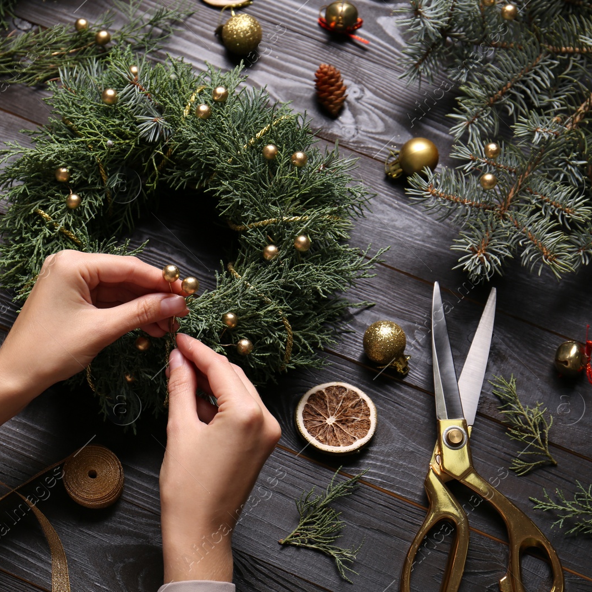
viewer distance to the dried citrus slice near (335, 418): 0.605 m
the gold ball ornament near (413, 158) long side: 0.044 m
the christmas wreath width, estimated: 0.253 m
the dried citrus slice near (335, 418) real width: 0.059 m
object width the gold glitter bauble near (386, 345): 0.033 m
